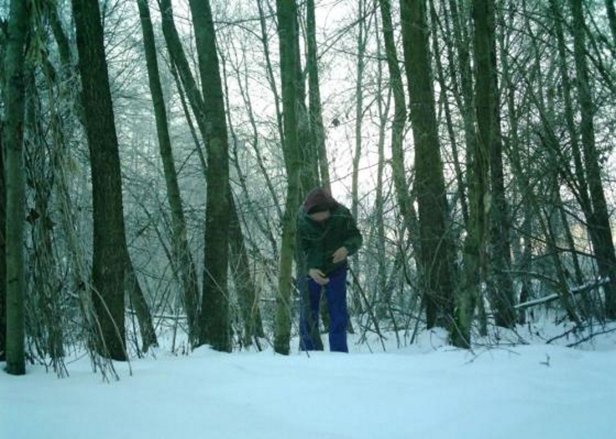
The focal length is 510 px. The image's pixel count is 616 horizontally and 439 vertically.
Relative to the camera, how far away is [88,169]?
7723 millimetres

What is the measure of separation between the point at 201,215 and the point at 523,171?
4.31 metres

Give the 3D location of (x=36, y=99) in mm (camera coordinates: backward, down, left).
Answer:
(-2531, -598, 1356)

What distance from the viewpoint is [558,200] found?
5.31 meters

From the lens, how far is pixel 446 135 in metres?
6.38

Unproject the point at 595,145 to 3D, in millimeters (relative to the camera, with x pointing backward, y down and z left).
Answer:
(-5586, -813, -3172)

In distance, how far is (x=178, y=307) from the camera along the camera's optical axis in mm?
5246

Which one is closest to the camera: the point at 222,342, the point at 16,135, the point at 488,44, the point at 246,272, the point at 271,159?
the point at 16,135

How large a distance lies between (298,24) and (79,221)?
6.11 m

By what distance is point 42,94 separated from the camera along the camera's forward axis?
8.56 feet

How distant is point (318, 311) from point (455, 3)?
3604 mm

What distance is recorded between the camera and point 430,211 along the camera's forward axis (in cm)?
518

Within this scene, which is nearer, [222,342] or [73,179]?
[73,179]

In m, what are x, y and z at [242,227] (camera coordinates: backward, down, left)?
(-8.27, 0.12, 1.07)

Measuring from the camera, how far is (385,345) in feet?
18.0

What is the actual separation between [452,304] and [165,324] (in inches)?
134

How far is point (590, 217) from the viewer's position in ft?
17.4

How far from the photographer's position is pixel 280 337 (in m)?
4.24

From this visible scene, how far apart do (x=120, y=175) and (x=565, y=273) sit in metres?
4.60

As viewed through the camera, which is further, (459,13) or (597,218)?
(597,218)

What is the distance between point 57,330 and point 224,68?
23.8 feet

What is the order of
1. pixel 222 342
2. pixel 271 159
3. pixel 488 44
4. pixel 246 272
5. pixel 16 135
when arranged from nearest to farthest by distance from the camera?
1. pixel 16 135
2. pixel 488 44
3. pixel 222 342
4. pixel 246 272
5. pixel 271 159

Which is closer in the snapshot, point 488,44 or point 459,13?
point 488,44
